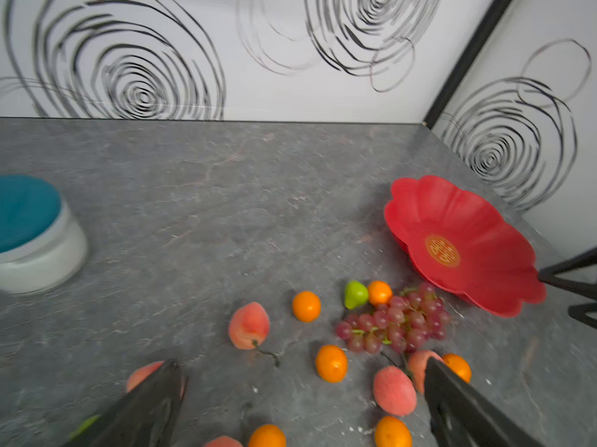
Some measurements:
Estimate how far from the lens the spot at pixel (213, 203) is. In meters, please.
0.381m.

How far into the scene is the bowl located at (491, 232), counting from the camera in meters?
0.439m.

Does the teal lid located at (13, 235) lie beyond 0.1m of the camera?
Yes.

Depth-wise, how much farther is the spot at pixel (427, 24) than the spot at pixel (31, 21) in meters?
0.196m.

